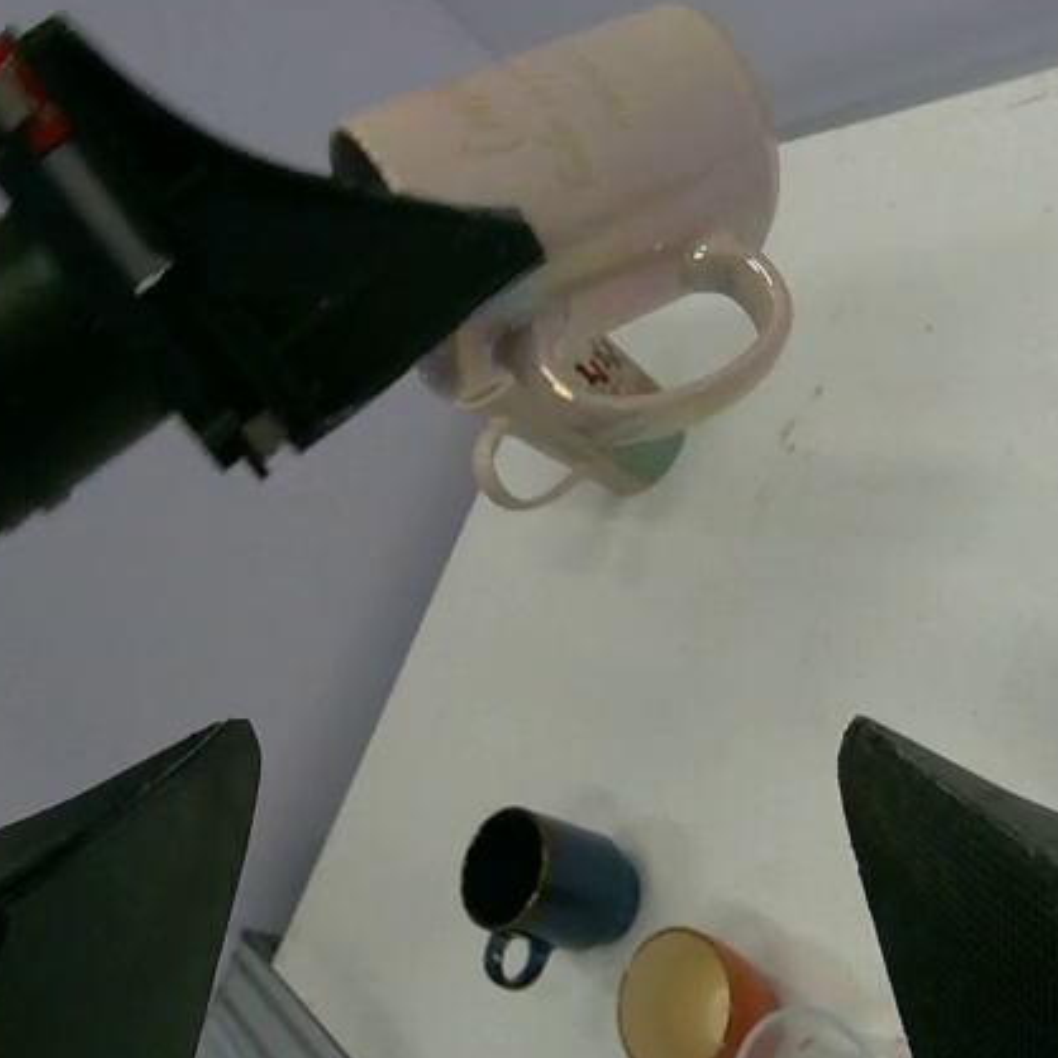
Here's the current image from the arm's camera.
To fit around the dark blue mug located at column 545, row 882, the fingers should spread 8.4 centimetres.
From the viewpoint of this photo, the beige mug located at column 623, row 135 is 26.5 centimetres away.
